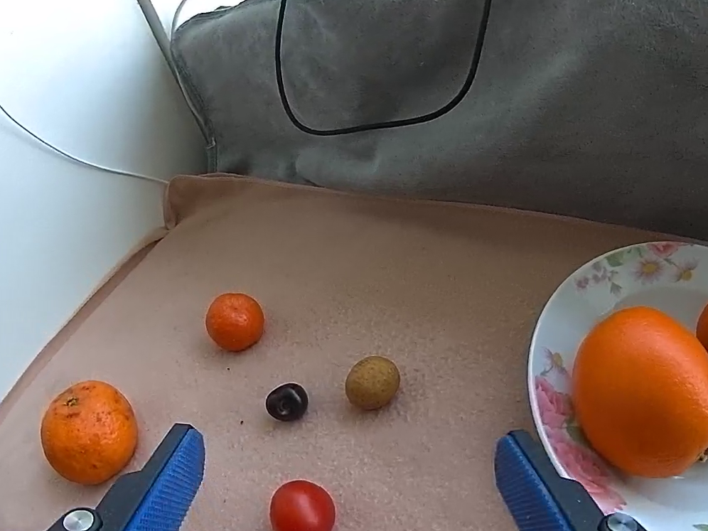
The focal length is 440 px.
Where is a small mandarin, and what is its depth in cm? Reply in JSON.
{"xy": [234, 322], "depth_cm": 28.8}
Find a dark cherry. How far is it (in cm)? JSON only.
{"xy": [286, 401], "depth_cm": 24.1}
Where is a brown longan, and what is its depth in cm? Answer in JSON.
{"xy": [373, 382], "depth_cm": 22.5}
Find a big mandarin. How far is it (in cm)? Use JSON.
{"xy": [89, 431], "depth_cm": 23.2}
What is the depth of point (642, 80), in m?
0.16
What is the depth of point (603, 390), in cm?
15.0
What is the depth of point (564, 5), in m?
0.17
